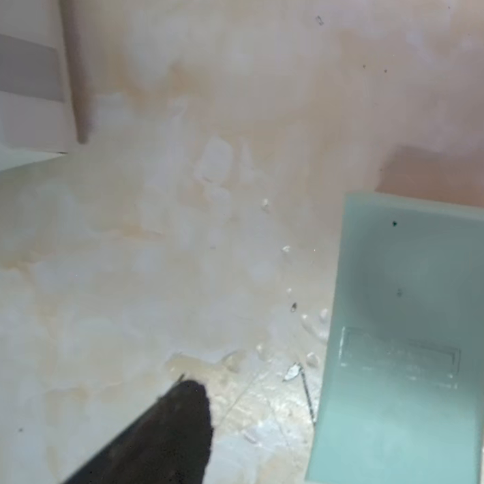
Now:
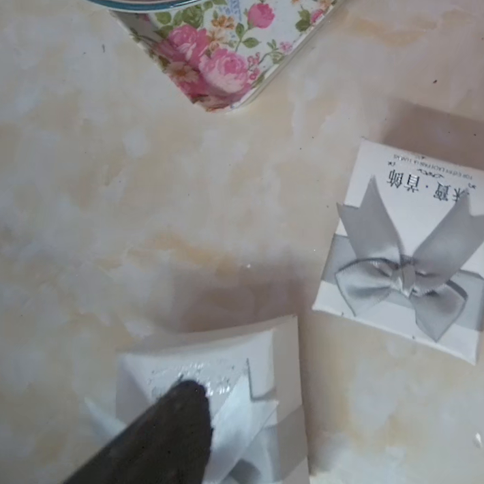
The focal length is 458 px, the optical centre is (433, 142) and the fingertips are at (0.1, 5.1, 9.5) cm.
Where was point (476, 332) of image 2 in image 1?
out of view
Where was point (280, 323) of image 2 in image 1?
out of view
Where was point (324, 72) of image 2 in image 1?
out of view
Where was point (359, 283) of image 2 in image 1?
out of view
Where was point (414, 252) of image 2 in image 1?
out of view
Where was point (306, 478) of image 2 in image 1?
[71, 135]
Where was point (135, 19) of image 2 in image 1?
out of view
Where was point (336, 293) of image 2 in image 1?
out of view
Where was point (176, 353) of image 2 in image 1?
out of view
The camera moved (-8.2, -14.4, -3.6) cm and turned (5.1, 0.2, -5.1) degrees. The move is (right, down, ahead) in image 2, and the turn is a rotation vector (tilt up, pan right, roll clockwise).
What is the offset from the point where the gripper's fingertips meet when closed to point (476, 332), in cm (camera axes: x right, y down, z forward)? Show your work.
Match in image 1: out of view, so can't triangulate
Depth ~ 18.7 cm
Right of the camera ~ 1.8 cm
Down from the camera ~ 7.2 cm
Offset = (right, down, depth) - fingertips = (1.8, 7.2, 18.7) - (0.1, 5.1, 9.5) = (1.7, 2.1, 9.2) cm
Between the fingers? no
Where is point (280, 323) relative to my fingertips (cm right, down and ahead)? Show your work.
Match in image 1: out of view, so can't triangulate
Depth ~ 20.7 cm
Right of the camera ~ -6.9 cm
Down from the camera ~ 7.6 cm
Offset = (right, down, depth) - fingertips = (-6.9, 7.6, 20.7) - (0.1, 5.1, 9.5) = (-7.0, 2.5, 11.2) cm
Between the fingers? no
